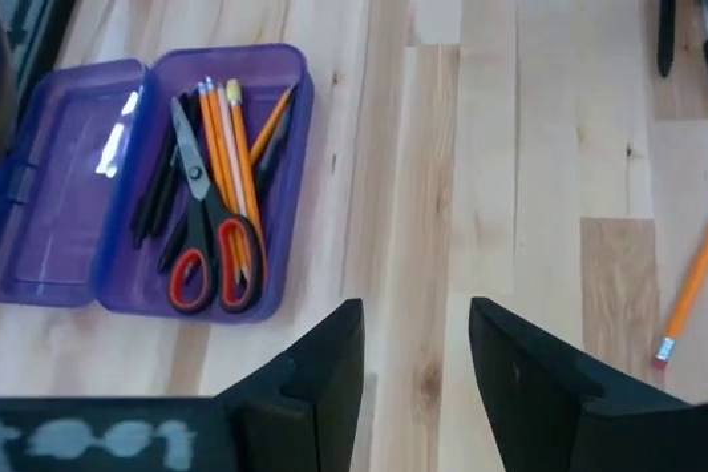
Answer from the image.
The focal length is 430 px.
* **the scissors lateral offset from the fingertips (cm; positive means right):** -13.2
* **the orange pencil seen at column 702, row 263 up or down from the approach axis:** down
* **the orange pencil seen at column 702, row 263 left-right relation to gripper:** right
